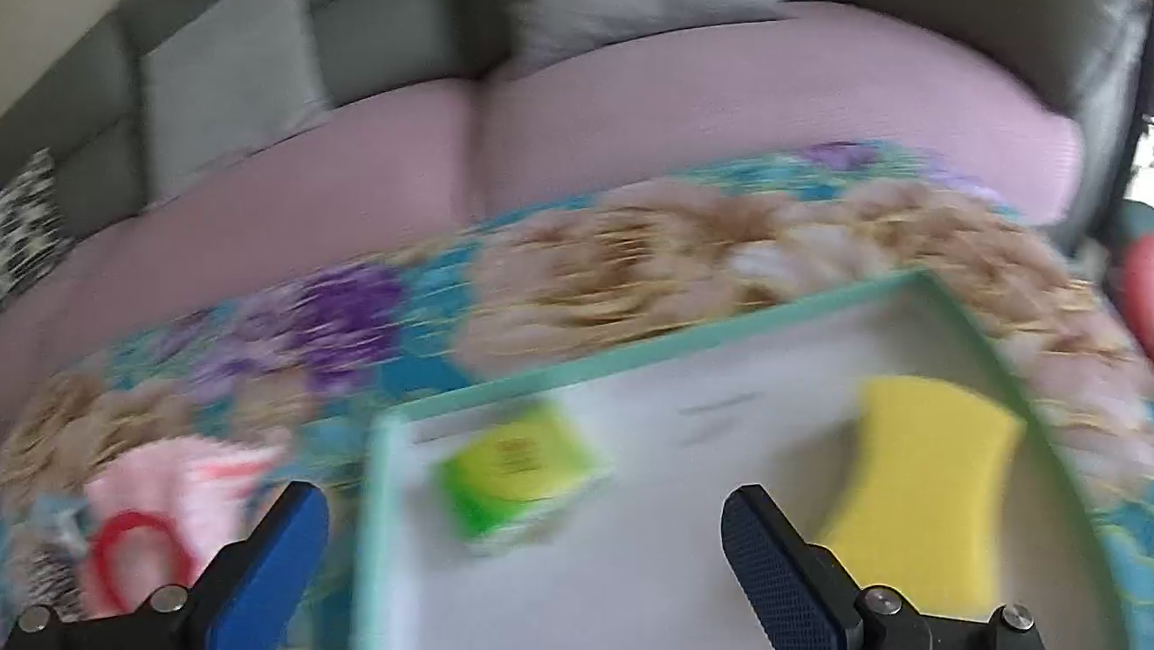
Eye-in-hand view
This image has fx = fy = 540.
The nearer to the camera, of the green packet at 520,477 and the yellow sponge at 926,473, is the yellow sponge.
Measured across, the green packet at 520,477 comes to 2.4 inches.
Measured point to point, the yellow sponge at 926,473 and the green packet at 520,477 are 6.4 inches apart.
